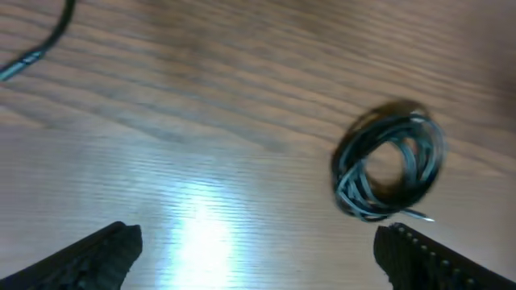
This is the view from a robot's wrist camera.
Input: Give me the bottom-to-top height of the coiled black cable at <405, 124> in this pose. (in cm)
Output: 1.7 centimetres.
